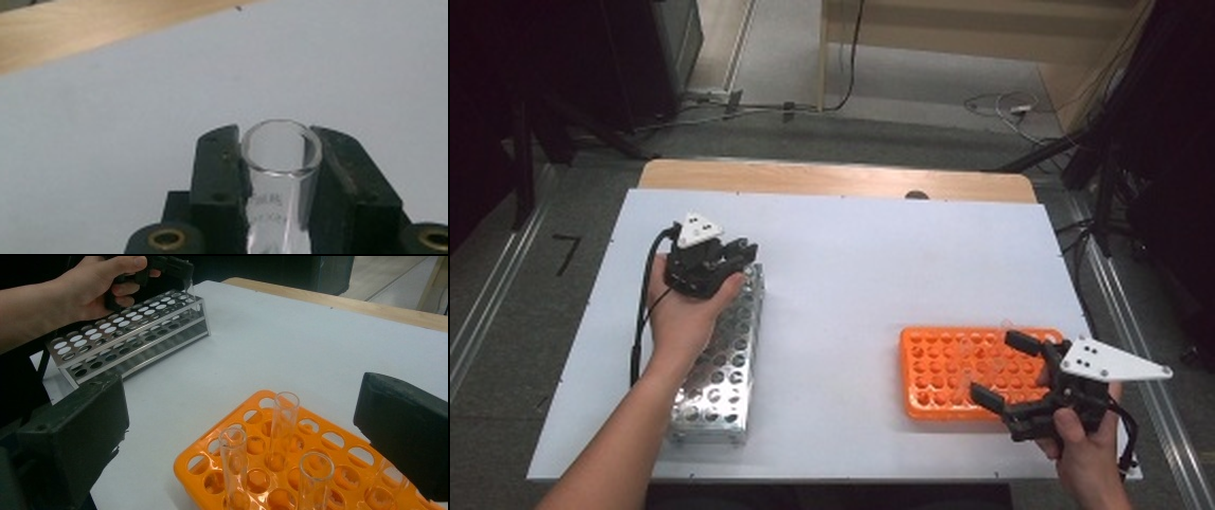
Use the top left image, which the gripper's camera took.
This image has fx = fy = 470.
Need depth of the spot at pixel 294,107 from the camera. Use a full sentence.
The picture puts the spot at pixel 294,107 at a depth of 11.6 inches.
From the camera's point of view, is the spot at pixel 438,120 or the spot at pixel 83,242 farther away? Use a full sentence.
Between the spot at pixel 83,242 and the spot at pixel 438,120, the object deeper in the scene is the spot at pixel 438,120.
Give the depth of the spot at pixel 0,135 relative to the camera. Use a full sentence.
The spot at pixel 0,135 appears at a camera distance of 10.3 inches.
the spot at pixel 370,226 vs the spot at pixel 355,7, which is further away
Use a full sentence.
Depth comparison of the spot at pixel 370,226 and the spot at pixel 355,7: the farther is the spot at pixel 355,7.
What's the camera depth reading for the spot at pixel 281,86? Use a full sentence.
From where the picture was taken, the spot at pixel 281,86 is about 12.1 inches away.
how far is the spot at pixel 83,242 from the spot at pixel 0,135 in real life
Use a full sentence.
From the spot at pixel 0,135 to the spot at pixel 83,242 it is 3.5 inches.
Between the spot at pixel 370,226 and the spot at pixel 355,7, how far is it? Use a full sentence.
The spot at pixel 355,7 and the spot at pixel 370,226 sit about 13.3 inches from each other.
